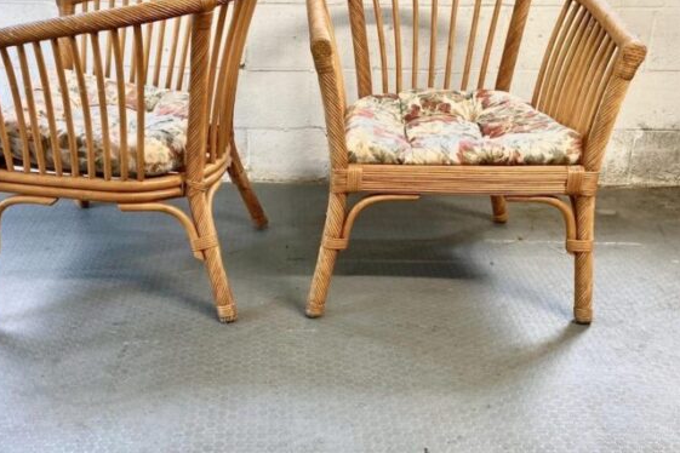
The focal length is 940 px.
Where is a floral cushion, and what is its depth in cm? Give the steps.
Pixel: (456, 130)
Edge pixels: (347, 125), (580, 137)
Size in the image = sqrt((580 - 347)^2 + (137 - 125)^2) = 233 px
Physical size ≈ 49.6 cm
Depth = focal length * physical size / size in the image = 940 * 49.6 / 233 = 200.1 cm
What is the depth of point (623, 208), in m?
2.534
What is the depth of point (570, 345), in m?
1.943
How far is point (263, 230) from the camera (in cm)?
241.0
